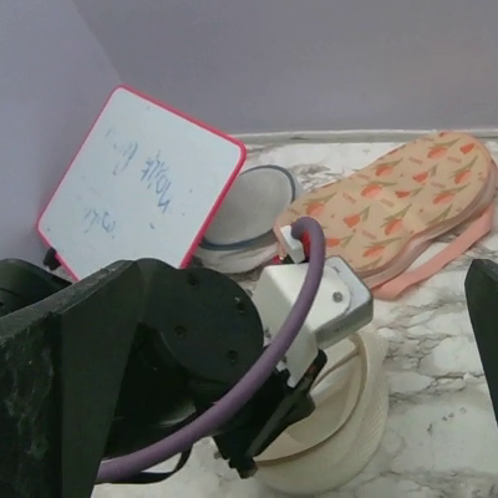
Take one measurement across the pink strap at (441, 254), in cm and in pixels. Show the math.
Actual size ≈ 17.4 cm
Edges: (381, 299), (492, 217)
Size in the image = √((492 - 381)² + (299 - 217)²) = 138 px
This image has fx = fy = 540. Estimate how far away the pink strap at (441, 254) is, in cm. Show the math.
Depth = focal length × actual size / size in the image = 540 × 17.4 / 138 = 68.1 cm
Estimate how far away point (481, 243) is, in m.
0.67
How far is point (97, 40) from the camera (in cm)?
103.5
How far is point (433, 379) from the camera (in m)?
0.55
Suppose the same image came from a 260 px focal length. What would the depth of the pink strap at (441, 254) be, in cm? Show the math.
Depth = focal length × actual size / size in the image = 260 × 17.4 / 138 = 32.8 cm
